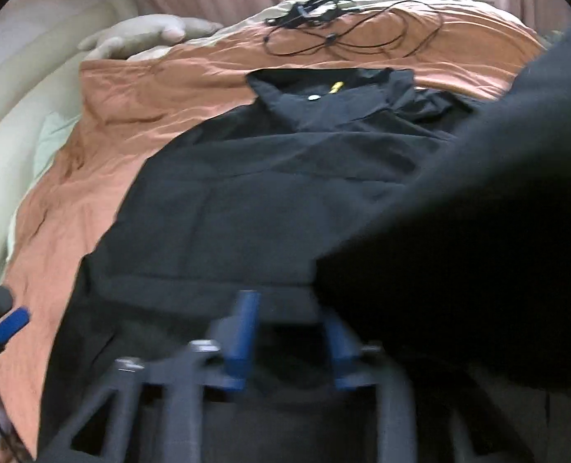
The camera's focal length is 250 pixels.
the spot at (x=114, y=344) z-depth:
186 mm
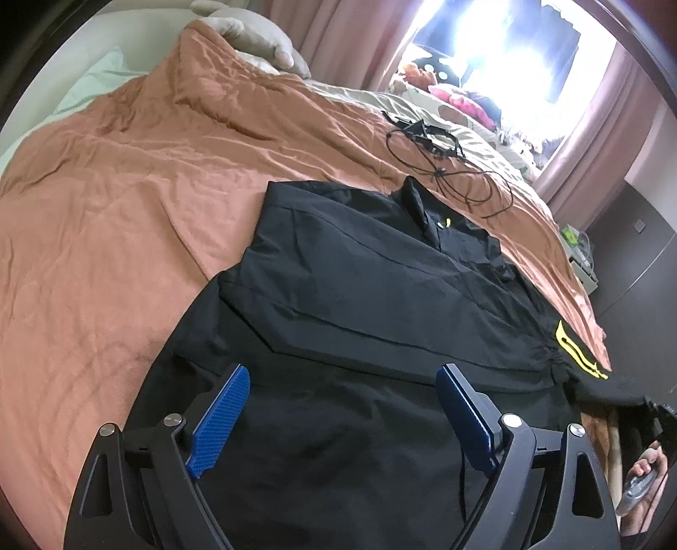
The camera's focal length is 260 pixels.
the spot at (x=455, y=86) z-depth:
1284 mm
